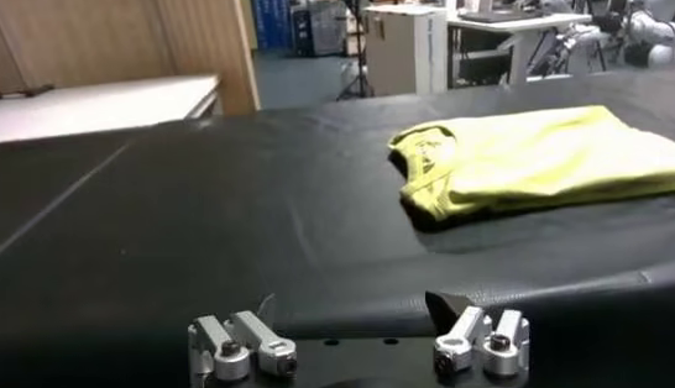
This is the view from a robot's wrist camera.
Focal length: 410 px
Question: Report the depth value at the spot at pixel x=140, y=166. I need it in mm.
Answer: Around 589 mm

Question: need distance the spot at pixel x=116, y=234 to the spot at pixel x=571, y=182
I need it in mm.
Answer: Around 447 mm

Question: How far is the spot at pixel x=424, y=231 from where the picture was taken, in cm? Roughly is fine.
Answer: Around 36 cm

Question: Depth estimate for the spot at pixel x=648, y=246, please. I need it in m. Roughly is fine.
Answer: Around 0.30 m

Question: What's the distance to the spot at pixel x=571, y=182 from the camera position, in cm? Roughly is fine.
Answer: Around 37 cm

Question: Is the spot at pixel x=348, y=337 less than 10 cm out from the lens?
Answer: No

